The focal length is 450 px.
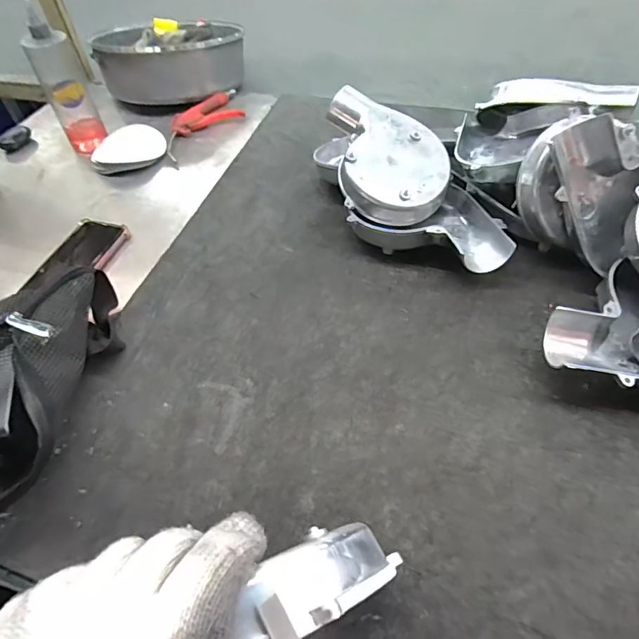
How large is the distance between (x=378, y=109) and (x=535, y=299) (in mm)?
311

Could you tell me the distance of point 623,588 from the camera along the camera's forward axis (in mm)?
320

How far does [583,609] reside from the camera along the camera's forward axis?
31.4cm

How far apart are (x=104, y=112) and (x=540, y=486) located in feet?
3.09

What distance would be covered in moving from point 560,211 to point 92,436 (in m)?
0.53

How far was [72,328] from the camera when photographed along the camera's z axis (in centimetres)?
45.3

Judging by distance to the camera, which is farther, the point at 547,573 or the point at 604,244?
the point at 604,244

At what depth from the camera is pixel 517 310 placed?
1.590 feet

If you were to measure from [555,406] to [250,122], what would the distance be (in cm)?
66.2

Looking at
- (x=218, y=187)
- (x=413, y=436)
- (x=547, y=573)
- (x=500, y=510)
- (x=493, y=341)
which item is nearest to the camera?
(x=547, y=573)

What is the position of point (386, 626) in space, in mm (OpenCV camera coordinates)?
(47, 217, 316)

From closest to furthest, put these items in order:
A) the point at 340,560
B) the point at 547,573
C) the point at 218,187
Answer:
1. the point at 340,560
2. the point at 547,573
3. the point at 218,187

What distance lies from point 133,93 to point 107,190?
272mm

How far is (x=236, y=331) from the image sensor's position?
49.4cm

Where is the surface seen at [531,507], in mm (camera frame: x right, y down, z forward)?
(171, 152, 360)

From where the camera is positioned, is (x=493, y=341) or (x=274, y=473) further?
(x=493, y=341)

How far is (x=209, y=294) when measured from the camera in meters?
0.54

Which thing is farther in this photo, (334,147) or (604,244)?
(334,147)

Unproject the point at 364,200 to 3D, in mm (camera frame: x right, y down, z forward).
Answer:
(55, -144, 540)

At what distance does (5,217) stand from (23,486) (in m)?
0.49

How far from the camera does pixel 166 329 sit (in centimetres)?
50.9

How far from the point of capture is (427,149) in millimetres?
564

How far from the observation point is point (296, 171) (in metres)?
0.69
